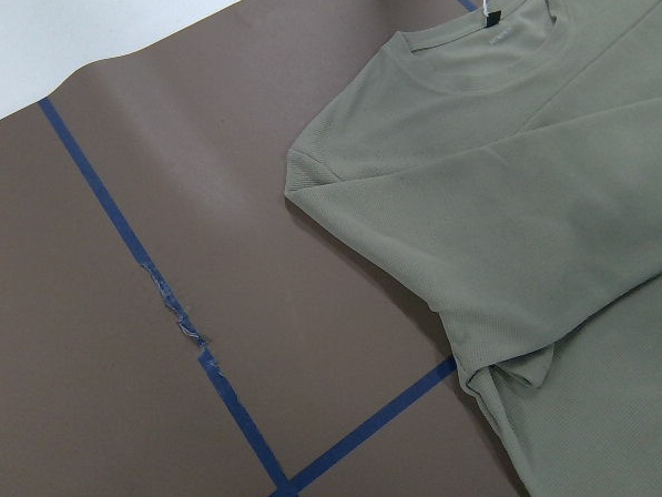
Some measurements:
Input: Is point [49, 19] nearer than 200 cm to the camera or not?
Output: Yes
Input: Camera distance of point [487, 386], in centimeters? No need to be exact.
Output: 36 cm
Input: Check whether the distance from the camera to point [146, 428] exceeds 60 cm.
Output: No
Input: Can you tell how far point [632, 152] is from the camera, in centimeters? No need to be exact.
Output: 45 cm
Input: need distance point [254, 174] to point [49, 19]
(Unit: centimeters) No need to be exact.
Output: 42 cm
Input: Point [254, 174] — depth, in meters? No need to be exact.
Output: 0.44 m
